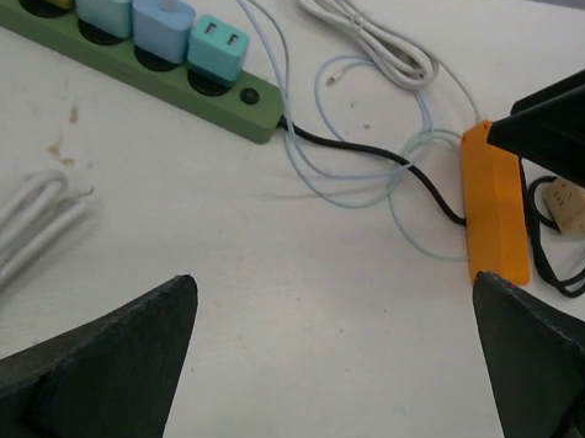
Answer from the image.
**Tell me which is farther from the gripper's fingertips, the long dark-green power strip at (233, 110) or the beige cube-shaped adapter plug at (583, 212).
a. the beige cube-shaped adapter plug
b. the long dark-green power strip**
a

**Relative to the long dark-green power strip at (233, 110), which way is the orange socket strip at (498, 249) in the photo: right or left?
a. right
b. left**
a

**which way does the long dark-green power strip at (233, 110) move in the image to get to the orange socket strip at (498, 249), up or down?
a. up
b. down**
b

